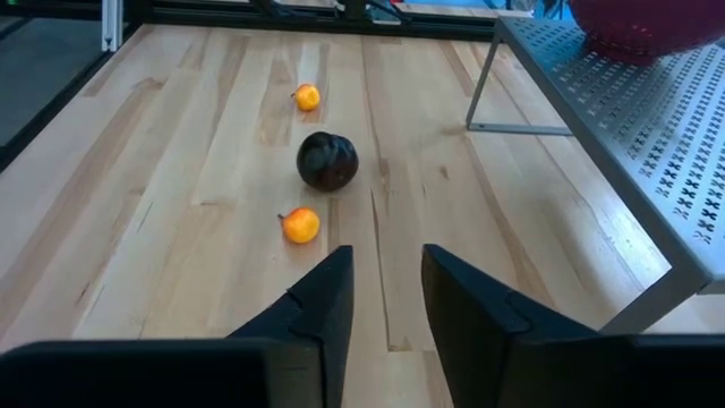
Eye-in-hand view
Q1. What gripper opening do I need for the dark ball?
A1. 5.6 cm

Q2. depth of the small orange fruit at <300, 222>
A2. 31.5 cm

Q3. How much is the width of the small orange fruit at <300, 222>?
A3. 3.2 cm

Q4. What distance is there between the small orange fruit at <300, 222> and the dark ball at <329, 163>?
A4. 6.3 cm

